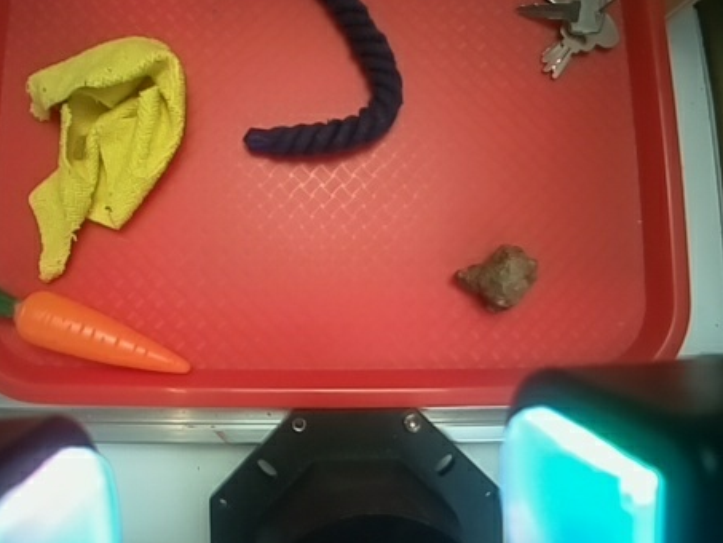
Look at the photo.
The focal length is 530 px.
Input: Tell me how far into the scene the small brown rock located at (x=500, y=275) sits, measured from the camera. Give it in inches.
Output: 11.5
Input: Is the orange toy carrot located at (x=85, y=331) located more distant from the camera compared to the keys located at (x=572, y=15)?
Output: No.
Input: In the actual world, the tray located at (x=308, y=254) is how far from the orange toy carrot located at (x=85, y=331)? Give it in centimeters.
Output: 12.8
